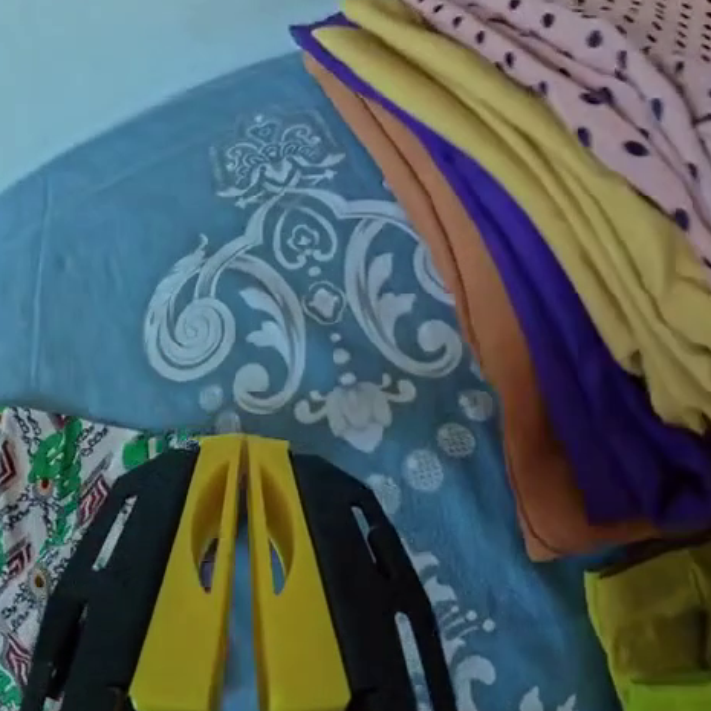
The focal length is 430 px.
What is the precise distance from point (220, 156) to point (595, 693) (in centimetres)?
57.6

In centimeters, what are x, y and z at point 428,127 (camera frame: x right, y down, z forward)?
(4.9, -13.5, 24.6)

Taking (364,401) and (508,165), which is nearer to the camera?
(508,165)

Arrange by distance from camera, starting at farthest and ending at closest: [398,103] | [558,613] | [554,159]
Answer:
[398,103] > [558,613] > [554,159]

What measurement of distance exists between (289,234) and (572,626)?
36.4cm

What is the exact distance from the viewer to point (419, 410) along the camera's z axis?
0.951 ft

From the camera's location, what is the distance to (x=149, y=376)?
0.333 meters

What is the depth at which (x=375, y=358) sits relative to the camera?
0.313 meters

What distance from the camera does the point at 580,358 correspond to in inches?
7.25

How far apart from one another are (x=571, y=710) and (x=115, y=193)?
2.128ft

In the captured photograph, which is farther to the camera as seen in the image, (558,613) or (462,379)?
(462,379)

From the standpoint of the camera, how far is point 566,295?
188 millimetres

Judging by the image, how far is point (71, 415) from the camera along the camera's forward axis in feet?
1.076

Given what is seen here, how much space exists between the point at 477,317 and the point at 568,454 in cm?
8.6

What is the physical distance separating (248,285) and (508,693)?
1.159ft

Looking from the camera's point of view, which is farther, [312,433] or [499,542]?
[312,433]

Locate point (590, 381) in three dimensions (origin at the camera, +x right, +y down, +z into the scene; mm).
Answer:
(104, 7, 180)

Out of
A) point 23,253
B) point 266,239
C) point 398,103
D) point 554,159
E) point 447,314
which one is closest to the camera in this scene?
point 554,159

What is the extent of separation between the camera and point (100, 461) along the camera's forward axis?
0.985 ft

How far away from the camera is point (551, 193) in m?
0.179

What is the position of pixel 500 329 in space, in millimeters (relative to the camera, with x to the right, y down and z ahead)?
(74, -15, 219)

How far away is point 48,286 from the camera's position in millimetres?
413

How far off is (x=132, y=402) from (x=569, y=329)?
31.6 centimetres
